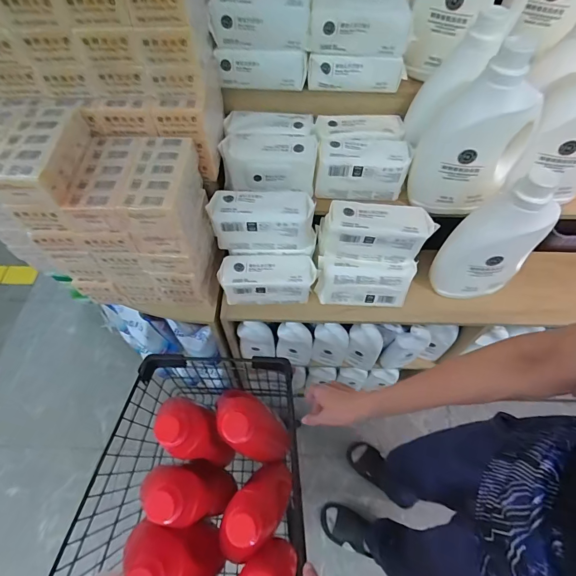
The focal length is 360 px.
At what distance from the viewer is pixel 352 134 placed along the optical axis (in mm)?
754

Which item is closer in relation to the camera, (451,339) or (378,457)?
(451,339)

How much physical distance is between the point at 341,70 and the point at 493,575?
32.69 inches

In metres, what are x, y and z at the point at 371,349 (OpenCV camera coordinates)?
(0.213, 0.156, 0.925)

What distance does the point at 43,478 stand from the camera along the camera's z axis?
4.202 feet

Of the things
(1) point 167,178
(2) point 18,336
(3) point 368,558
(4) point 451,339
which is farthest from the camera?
(2) point 18,336

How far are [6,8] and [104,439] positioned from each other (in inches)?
52.01

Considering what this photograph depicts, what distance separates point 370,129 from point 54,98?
23.62 inches

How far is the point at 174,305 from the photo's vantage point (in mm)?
794

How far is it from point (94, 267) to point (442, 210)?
711 mm

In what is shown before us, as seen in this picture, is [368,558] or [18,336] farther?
[18,336]

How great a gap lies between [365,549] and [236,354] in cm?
73.9

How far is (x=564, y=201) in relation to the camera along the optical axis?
0.787 meters

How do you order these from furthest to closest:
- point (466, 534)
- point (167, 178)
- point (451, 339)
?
1. point (451, 339)
2. point (167, 178)
3. point (466, 534)

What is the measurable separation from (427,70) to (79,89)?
2.219ft

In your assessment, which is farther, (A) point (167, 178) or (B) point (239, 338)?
(B) point (239, 338)

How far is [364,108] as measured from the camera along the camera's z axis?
79.1cm

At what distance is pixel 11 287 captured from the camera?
5.439 feet

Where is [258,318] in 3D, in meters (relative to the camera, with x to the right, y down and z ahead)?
(-0.065, 0.067, 0.790)

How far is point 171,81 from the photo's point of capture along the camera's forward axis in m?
0.594

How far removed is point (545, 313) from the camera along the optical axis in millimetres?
814

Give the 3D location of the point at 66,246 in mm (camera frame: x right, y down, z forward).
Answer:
(-379, -70, 618)

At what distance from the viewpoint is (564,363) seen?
365 millimetres
